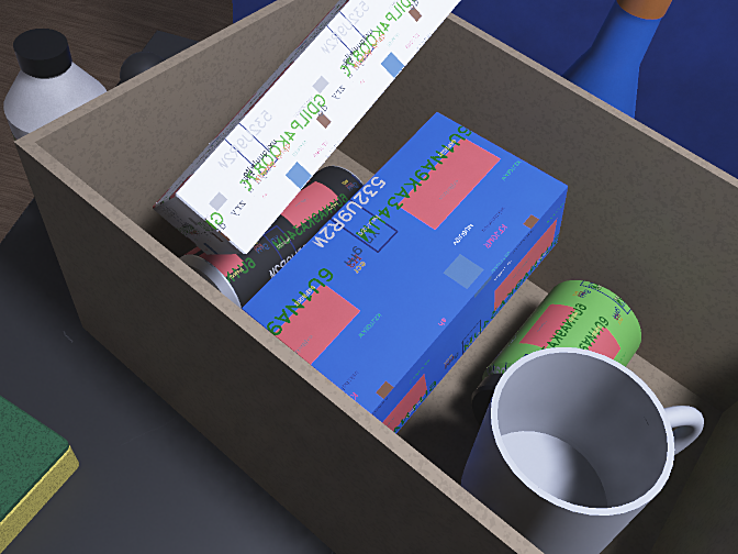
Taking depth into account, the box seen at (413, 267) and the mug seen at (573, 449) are 142mm apart.
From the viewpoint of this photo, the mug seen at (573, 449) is 402mm away.
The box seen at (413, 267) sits 377mm from the camera.
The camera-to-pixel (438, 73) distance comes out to 482mm.
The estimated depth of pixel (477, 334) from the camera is 413mm.
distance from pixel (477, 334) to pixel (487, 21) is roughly 543mm
